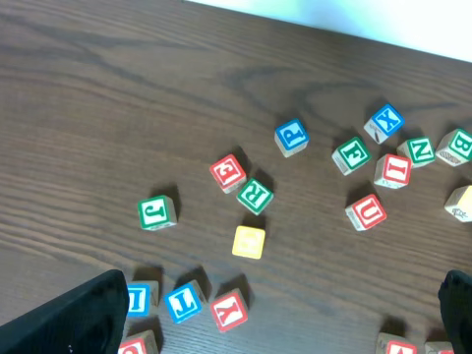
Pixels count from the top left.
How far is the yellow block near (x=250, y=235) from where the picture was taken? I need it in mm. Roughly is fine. 336 mm
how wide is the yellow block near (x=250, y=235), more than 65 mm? no
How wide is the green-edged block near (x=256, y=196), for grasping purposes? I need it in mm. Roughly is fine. 31 mm
